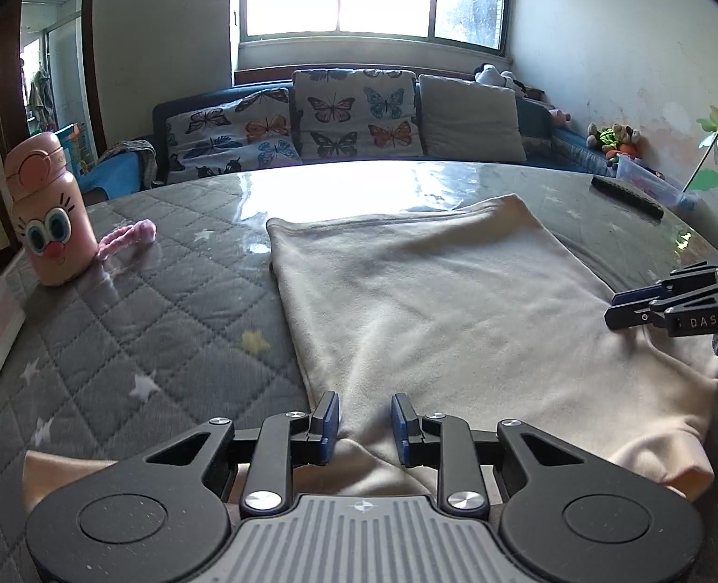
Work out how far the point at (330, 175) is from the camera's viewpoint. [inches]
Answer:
18.0 inches
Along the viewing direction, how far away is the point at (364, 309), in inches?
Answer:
9.4 inches
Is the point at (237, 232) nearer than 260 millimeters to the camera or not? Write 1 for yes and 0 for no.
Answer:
0
